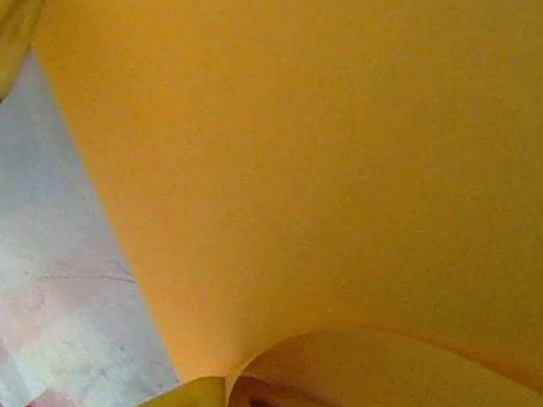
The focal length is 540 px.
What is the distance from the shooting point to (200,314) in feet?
0.32

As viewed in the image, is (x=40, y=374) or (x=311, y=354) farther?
(x=40, y=374)

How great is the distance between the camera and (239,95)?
2.52 inches

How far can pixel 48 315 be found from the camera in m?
0.17

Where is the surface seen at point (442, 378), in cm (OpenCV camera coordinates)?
(2.0, 2.0, 6.5)

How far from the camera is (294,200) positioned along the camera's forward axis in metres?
0.07

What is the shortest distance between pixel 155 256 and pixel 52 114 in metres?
0.03

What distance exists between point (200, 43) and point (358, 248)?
31 mm

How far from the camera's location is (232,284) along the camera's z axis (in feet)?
0.28

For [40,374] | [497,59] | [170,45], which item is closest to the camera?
[497,59]

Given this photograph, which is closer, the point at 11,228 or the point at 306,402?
the point at 306,402

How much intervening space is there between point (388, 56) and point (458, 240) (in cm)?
2.0

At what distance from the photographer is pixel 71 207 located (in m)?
0.11

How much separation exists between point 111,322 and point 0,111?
58mm

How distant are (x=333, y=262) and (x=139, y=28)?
0.128 feet

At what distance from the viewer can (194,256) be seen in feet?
0.29

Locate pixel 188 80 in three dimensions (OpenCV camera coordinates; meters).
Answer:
(-0.011, -0.016, 0.068)

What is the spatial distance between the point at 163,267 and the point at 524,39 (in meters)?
0.07

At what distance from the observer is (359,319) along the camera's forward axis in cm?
7.0

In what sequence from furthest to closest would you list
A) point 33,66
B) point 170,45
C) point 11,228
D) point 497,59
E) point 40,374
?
point 40,374, point 11,228, point 33,66, point 170,45, point 497,59

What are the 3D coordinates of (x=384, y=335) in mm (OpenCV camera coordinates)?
(14, 16, 68)

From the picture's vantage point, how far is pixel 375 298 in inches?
2.64

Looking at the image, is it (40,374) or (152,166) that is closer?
(152,166)
